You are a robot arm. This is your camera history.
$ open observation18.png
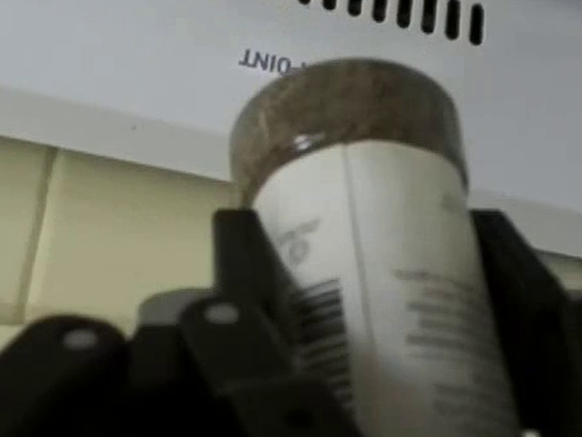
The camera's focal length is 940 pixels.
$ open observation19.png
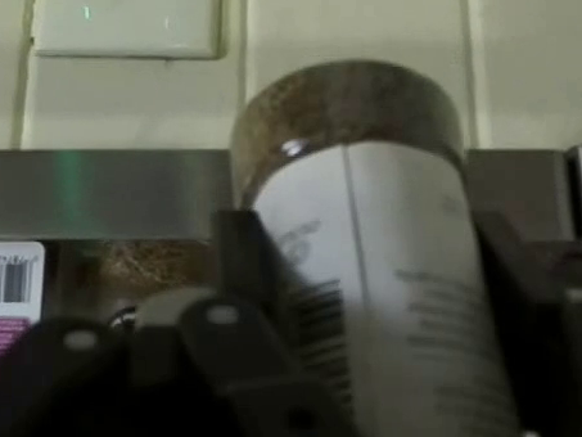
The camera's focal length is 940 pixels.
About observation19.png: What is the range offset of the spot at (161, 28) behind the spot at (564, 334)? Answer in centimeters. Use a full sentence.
The spot at (161, 28) is more remote from the camera than the spot at (564, 334) by 21.7 cm.
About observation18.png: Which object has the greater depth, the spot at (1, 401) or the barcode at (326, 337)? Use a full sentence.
Measured from the camera, the farther of the spot at (1, 401) and the barcode at (326, 337) is the barcode at (326, 337).
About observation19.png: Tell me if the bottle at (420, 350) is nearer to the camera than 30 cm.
Yes
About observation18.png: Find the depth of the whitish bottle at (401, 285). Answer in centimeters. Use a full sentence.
The depth of the whitish bottle at (401, 285) is 14.4 cm.
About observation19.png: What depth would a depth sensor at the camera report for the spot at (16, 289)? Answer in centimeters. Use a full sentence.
The estimated depth of the spot at (16, 289) from the camera is 26.6 cm.
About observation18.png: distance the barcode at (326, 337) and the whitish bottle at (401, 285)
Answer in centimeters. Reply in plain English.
Straight-line distance, the barcode at (326, 337) to the whitish bottle at (401, 285): 1.3 cm.
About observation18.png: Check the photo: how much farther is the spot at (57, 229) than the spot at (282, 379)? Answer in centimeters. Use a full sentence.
From the camera, the spot at (57, 229) is more distant than the spot at (282, 379) by 29.1 cm.
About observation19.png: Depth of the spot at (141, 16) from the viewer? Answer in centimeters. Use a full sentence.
The distance from the camera to the spot at (141, 16) is 34.9 cm.
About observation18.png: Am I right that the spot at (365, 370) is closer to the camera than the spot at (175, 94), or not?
Yes
